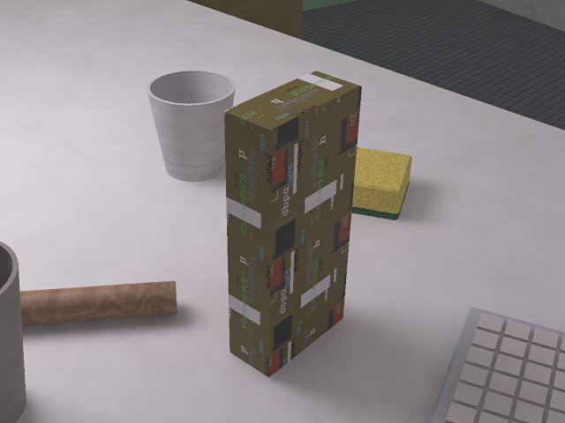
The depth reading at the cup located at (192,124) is 27.3 inches.
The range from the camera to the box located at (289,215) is 18.2 inches.
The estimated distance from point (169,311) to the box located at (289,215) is 5.9 inches.
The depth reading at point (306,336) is 21.2 inches.
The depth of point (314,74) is 19.1 inches.
